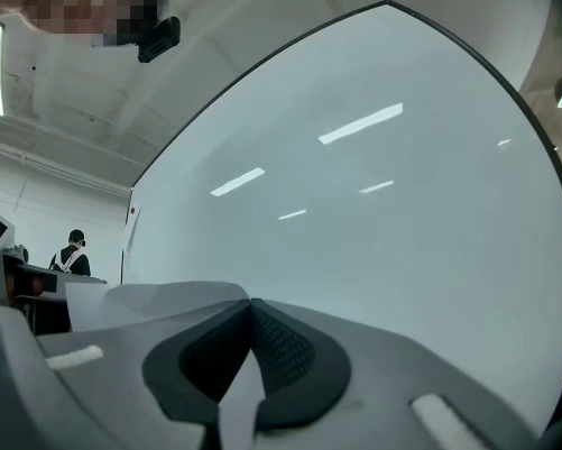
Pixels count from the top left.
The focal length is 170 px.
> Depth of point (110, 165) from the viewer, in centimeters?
Somewhere near 189.1 centimeters.
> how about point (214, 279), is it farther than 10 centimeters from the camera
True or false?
True.
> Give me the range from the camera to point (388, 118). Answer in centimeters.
The depth is 17.7 centimeters.
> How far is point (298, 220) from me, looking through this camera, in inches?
It's 8.5 inches away.
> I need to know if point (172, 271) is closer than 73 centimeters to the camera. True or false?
True.
